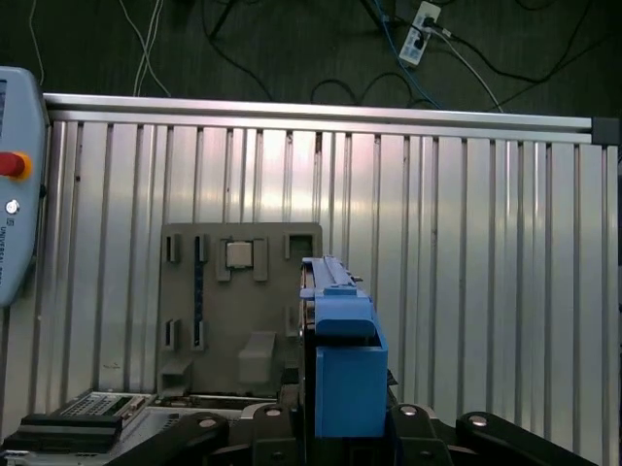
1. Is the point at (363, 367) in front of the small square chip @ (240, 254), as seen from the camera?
yes
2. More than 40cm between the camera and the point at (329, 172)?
yes
